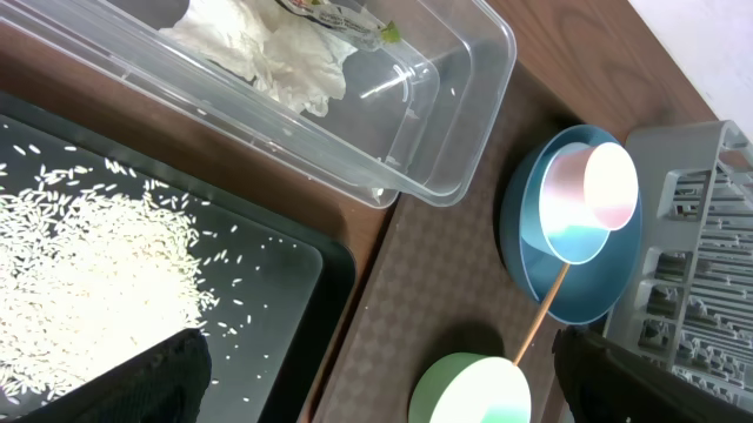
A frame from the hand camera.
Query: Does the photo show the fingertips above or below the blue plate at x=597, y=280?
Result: Below.
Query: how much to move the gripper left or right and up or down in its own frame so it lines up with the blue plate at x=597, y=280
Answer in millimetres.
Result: Right by 248 millimetres; down by 187 millimetres.
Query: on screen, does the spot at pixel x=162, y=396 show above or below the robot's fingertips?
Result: Below.
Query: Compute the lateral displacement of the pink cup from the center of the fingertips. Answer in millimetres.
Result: Right by 177 millimetres.
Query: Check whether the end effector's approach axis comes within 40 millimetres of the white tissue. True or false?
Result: False.
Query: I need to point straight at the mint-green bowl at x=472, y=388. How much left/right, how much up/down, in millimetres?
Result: Right by 92 millimetres; down by 247 millimetres.
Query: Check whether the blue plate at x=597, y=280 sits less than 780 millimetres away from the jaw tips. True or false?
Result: True.
